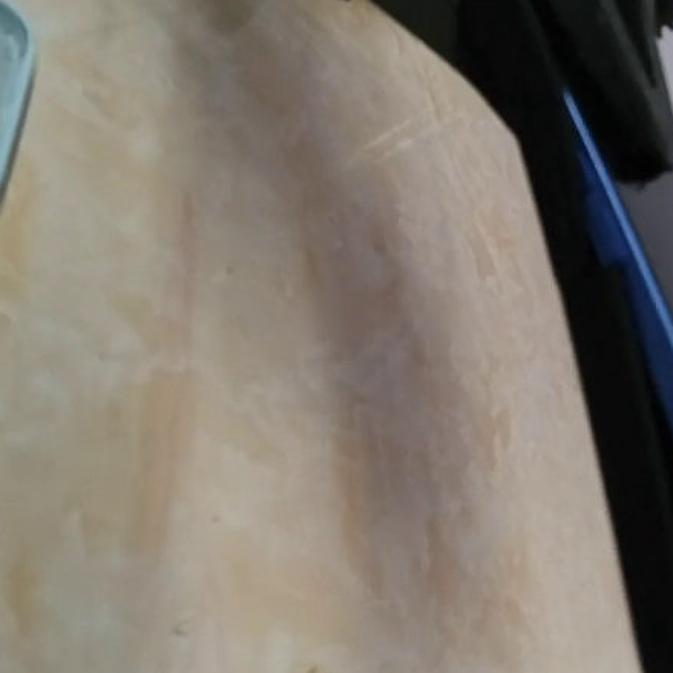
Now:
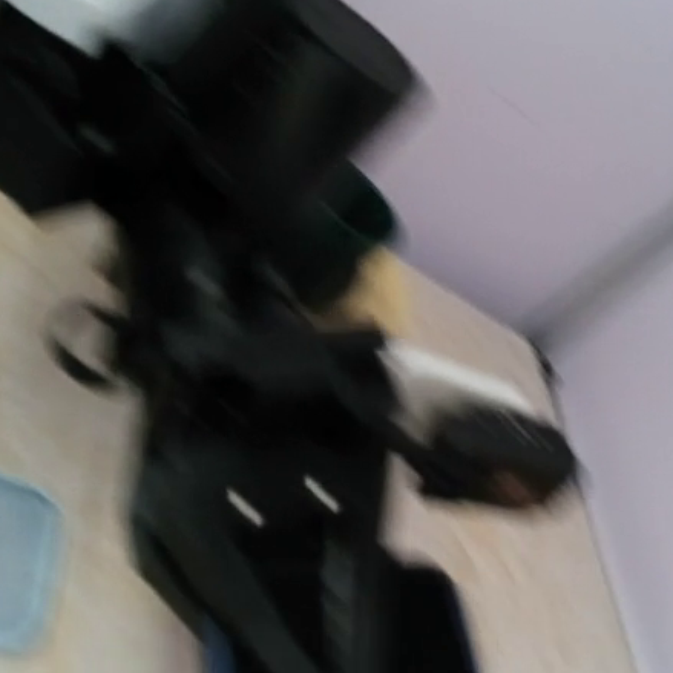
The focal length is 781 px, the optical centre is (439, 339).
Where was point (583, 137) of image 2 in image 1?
out of view
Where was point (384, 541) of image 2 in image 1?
moved
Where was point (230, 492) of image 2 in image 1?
out of view
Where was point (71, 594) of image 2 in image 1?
[31, 153]
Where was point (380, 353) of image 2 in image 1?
moved
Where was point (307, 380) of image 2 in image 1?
moved
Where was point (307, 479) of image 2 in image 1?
out of view
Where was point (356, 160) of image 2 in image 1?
moved
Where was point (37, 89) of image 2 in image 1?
moved
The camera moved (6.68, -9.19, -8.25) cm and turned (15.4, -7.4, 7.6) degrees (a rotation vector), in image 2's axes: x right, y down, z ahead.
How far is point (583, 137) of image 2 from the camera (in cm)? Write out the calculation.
Match in image 1: out of view, so can't triangulate
Depth: about 75.4 cm
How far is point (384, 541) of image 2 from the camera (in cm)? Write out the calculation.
Match in image 1: it moved, so can't triangulate
Depth: about 20.4 cm
